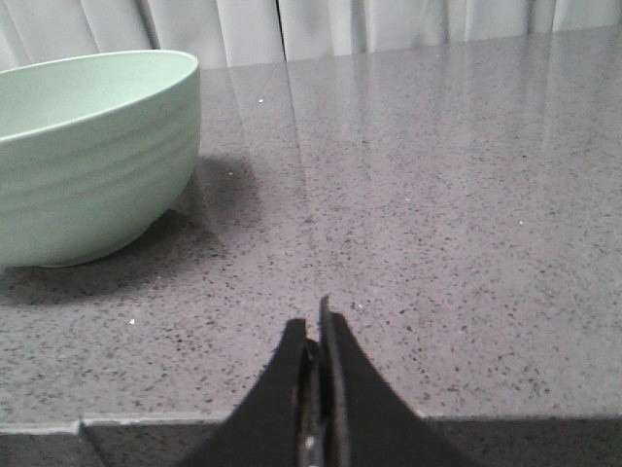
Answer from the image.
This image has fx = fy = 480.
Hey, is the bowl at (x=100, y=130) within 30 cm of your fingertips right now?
yes

